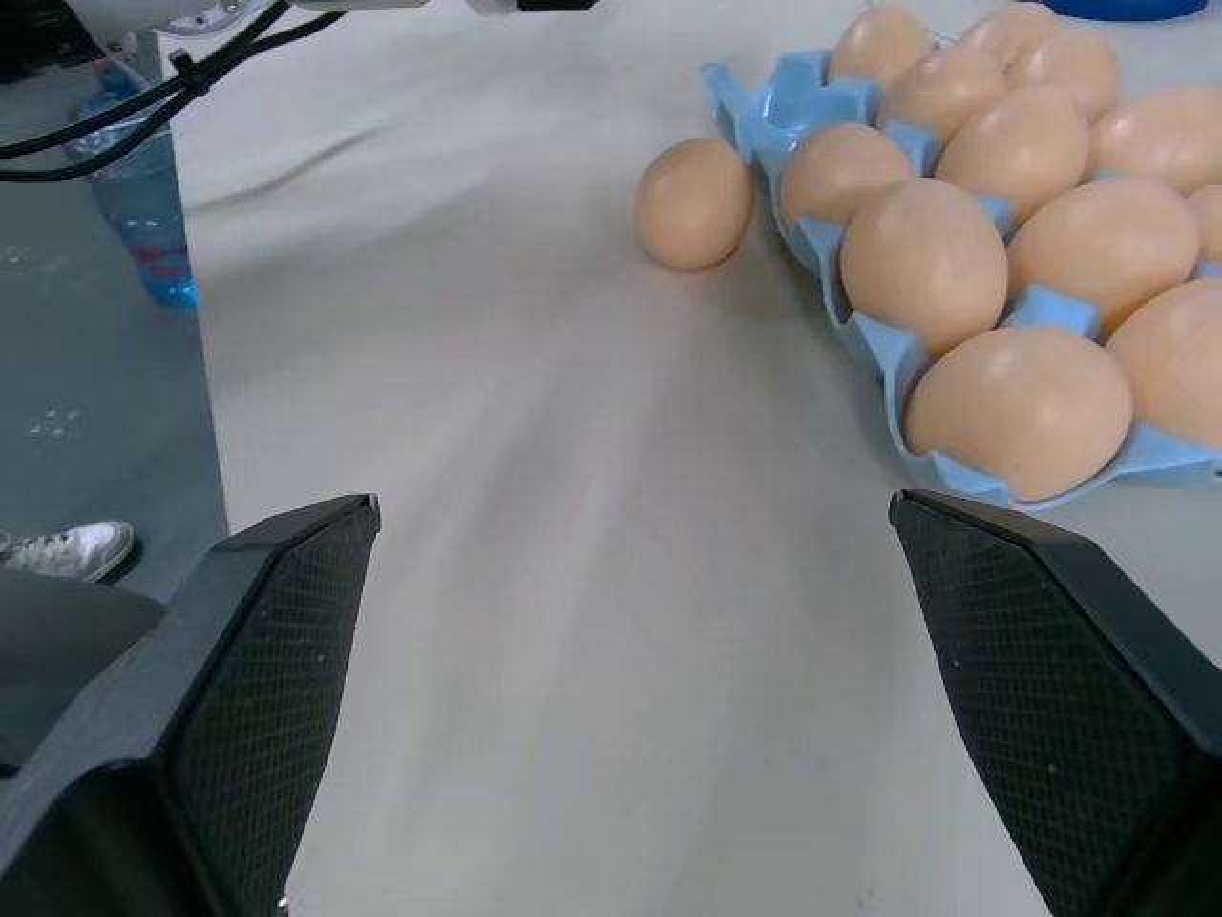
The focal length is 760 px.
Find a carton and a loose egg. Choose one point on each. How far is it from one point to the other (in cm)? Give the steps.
Carton: pixel (884, 363), depth ≈ 19.3 cm
Loose egg: pixel (695, 201), depth ≈ 24.8 cm
Difference in the image plane ≈ 7.3 cm
Depth difference = 24.8 - 19.3 = 5.5 cm
Straight-line distance = sqrt(difference in the image plane^2 + depth difference^2) = sqrt(7.3^2 + 5.5^2) = 9.1 cm
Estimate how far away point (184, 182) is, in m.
0.348
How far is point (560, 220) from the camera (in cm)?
30.5
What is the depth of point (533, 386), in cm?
23.8
